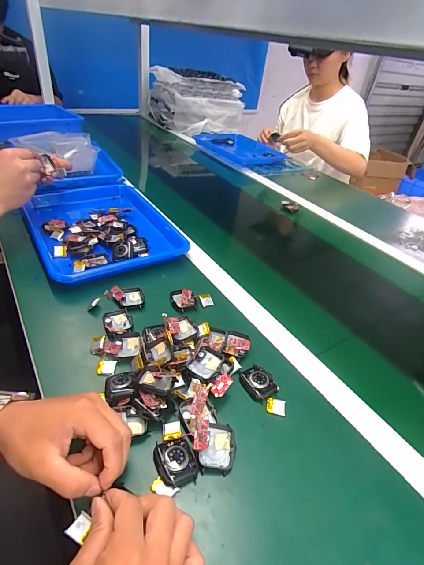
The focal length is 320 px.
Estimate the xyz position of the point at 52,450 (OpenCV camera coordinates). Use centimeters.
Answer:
(-13.5, 14.2, 27.2)

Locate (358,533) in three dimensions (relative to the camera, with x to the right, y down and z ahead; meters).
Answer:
(0.135, 0.230, 0.296)

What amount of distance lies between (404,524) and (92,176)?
2.856 ft

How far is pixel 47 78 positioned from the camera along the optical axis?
1321mm

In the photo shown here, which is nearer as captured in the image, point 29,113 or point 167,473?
point 167,473

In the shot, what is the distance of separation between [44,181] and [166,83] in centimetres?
97.4

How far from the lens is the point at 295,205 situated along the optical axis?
0.868 m

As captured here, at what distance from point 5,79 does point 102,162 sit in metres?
0.832

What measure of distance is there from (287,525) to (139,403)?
0.603 feet

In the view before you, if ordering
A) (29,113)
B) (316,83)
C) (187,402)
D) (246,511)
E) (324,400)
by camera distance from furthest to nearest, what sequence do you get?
(316,83) > (29,113) > (324,400) > (187,402) > (246,511)

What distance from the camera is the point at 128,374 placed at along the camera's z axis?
389mm

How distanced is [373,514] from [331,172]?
119.4 centimetres

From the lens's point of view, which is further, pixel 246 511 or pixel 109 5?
pixel 109 5

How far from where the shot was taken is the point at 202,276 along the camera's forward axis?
57.9cm

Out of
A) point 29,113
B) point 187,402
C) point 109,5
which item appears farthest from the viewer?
point 29,113

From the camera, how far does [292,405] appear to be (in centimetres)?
39.5

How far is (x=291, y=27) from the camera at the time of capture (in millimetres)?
357

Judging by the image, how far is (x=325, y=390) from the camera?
41.9 cm

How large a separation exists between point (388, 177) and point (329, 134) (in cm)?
138.8

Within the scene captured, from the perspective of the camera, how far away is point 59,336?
1.483ft

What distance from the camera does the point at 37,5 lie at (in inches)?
43.09

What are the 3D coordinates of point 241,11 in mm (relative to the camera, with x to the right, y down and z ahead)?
(37, -338, 402)

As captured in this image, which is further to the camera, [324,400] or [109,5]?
[109,5]
